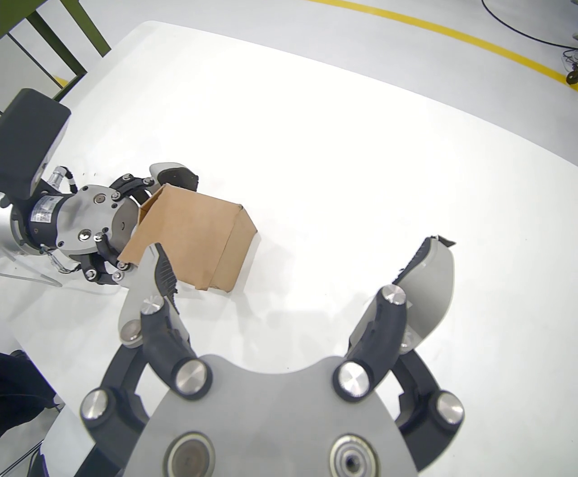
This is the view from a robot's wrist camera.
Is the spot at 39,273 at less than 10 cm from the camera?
Nope.
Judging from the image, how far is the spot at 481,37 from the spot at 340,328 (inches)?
Looks like 79.3 in.
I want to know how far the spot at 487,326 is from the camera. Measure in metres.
0.208 m from the camera.
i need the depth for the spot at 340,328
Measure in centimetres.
The depth is 22.7 cm.
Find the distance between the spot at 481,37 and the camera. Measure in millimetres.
The spot at 481,37 sits about 1164 mm away.
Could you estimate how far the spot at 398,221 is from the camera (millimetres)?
Maybe 253 mm.
